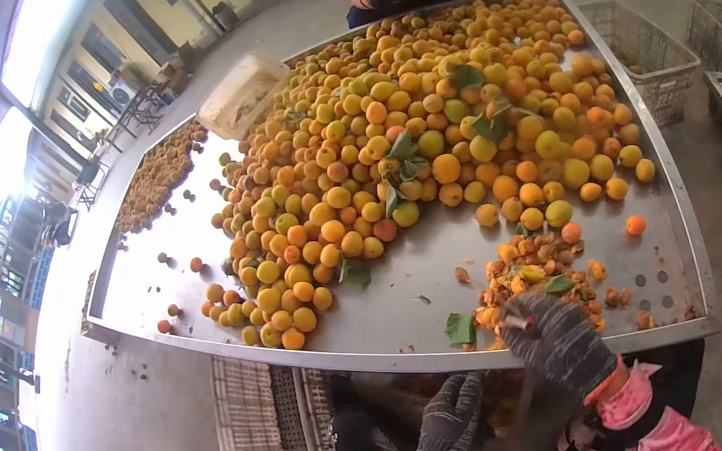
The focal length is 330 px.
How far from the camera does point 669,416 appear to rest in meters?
0.166

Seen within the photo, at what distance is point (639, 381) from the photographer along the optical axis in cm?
19.5

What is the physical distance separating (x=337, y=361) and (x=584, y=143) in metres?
0.531

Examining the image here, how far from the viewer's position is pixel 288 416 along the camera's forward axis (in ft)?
2.979

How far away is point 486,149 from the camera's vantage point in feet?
1.634

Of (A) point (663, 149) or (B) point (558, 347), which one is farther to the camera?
(A) point (663, 149)

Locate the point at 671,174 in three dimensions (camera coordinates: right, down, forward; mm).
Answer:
(462, -89, 325)

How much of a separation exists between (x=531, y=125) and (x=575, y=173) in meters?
0.107

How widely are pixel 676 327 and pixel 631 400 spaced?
16.4 cm

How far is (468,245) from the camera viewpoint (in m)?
0.526

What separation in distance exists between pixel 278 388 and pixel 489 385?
2.251 feet

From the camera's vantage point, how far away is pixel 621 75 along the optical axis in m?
0.438

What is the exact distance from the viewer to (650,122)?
37.0 cm

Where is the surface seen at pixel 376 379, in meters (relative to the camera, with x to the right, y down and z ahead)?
(0.027, 0.381, 0.753)

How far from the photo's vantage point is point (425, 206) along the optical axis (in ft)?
1.899

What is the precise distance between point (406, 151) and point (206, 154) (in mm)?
962

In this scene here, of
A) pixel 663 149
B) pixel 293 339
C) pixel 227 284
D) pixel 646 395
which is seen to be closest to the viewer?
pixel 646 395

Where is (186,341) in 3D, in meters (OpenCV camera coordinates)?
(-0.427, 0.261, 0.665)

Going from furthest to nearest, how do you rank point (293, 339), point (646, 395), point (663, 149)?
point (293, 339) > point (663, 149) > point (646, 395)

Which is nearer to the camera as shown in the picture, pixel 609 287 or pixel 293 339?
pixel 609 287

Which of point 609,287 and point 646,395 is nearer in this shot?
point 646,395

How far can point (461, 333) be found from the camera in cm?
43.7

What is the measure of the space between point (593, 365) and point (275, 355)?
0.482 metres
